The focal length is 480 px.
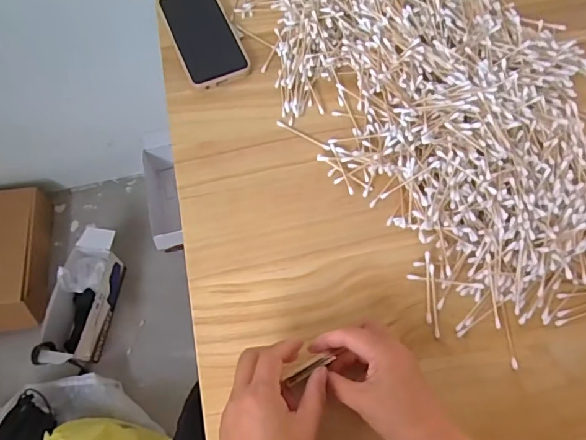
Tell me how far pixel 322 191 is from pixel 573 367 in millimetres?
296

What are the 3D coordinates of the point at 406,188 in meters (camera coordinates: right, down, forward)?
(0.122, -0.034, 0.519)

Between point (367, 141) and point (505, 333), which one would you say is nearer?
point (505, 333)

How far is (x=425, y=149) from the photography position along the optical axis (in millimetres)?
534

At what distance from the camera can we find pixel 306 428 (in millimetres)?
348

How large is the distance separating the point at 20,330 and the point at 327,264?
0.799 metres

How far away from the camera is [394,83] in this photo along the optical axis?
0.564 metres

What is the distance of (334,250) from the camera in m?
0.502

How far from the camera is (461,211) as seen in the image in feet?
1.590

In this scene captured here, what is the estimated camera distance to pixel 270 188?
21.06 inches

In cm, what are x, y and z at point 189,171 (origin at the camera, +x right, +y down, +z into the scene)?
(-11.7, -5.4, 53.5)

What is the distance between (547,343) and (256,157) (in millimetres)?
354

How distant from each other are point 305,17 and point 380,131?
0.176 meters

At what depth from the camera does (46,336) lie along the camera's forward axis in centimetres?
91.2

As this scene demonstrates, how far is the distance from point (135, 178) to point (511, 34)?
0.867 metres

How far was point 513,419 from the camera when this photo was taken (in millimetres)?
427

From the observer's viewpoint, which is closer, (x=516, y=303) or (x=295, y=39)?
(x=516, y=303)

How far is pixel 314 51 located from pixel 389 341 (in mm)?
369

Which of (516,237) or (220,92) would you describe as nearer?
(516,237)

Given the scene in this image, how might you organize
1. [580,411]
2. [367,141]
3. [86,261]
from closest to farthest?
[580,411], [367,141], [86,261]

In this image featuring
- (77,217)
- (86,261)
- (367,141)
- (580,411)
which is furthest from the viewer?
(77,217)

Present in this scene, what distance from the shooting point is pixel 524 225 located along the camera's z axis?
0.469 meters

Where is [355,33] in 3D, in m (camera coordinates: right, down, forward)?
(0.078, -0.233, 0.603)
